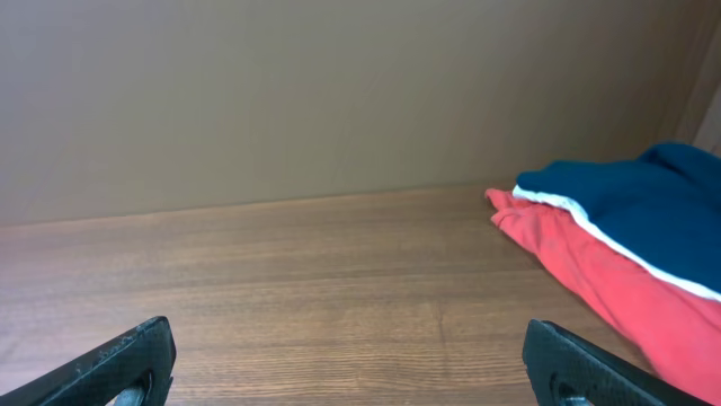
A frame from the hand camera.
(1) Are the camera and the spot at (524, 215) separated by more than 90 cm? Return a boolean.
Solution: false
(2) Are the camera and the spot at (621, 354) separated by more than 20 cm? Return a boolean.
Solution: true
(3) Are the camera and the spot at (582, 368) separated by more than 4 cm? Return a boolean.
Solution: true
